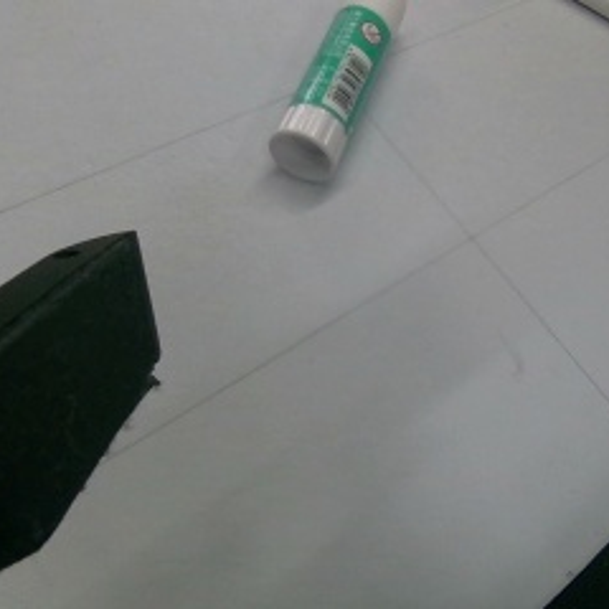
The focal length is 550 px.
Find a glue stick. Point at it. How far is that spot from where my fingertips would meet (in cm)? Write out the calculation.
Where the fingertips would meet: pixel (412, 280), depth ≈ 10.8 cm
Glue stick: pixel (318, 123), depth ≈ 19.1 cm
Ahead = object depth − fingertip depth = 19.1 − 10.8 = 8.3 cm
Right of the fingertips ≈ -2.9 cm
Down from the fingertips ≈ -5.8 cm
Total distance = √(ahead² + right² + down²) = √(8.3² + (-2.9)² + (-5.8)²) = 10.5 cm
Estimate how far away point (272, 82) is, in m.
0.226
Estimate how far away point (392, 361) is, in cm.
18.4
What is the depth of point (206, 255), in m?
0.189
